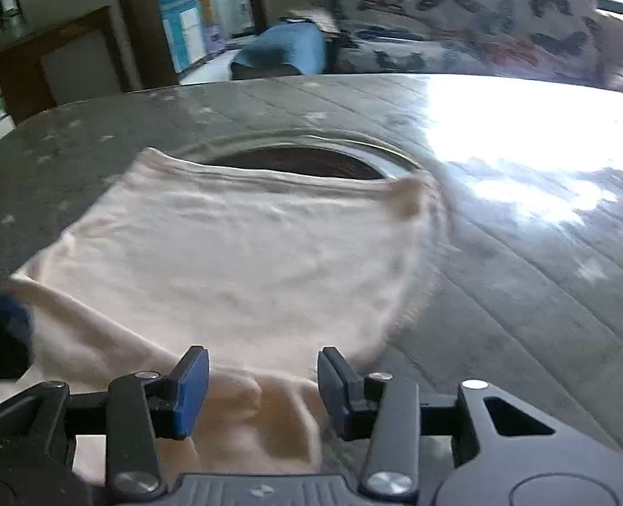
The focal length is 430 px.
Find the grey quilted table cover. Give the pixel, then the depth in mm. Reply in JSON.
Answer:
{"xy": [552, 268], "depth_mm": 254}

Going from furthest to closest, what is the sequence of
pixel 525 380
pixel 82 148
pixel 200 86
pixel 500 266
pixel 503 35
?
pixel 503 35 > pixel 200 86 > pixel 82 148 > pixel 500 266 > pixel 525 380

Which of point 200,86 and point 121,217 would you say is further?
point 200,86

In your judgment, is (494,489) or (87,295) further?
(87,295)

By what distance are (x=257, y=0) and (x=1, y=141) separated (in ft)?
5.43

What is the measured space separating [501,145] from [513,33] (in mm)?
1438

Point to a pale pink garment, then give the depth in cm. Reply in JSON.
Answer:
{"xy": [238, 250], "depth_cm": 30.3}

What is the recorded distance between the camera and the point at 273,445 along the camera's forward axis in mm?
172

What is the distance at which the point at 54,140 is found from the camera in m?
0.56

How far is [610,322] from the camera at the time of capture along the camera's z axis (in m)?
0.21

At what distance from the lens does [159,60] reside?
2.32m

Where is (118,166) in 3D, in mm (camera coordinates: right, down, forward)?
(-212, -97, 441)

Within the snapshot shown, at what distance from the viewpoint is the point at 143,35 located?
2.15m

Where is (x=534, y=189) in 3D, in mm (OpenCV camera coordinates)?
(185, -52, 322)

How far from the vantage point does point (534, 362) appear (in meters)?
0.20

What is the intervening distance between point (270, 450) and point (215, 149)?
0.34 meters

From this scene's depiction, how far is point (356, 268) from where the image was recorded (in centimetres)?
27.6

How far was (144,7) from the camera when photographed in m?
2.09

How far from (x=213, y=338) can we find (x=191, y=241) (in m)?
0.10
